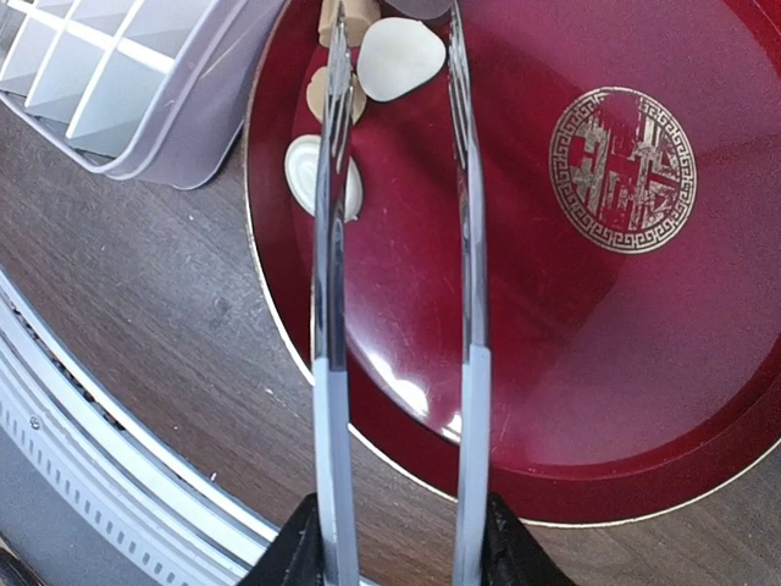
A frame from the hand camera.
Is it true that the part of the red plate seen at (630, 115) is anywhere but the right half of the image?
no

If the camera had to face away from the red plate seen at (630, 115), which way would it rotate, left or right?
left

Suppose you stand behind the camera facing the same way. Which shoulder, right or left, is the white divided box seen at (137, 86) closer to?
left

